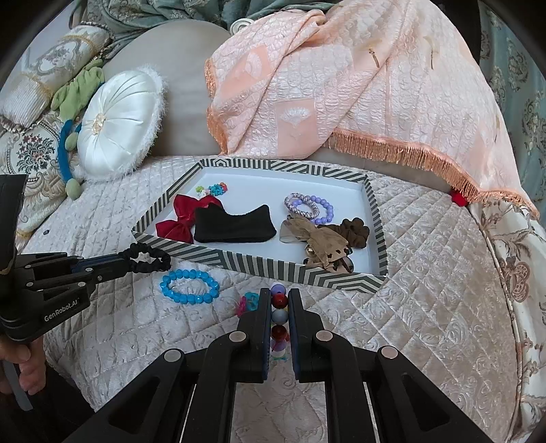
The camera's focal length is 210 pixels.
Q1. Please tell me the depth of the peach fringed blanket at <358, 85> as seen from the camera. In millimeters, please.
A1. ~314 millimeters.

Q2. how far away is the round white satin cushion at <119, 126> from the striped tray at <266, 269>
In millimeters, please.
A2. ~548 millimeters.

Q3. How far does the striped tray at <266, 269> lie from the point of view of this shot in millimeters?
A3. ~224 millimeters.

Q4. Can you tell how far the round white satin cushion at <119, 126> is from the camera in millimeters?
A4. ~382 millimeters.

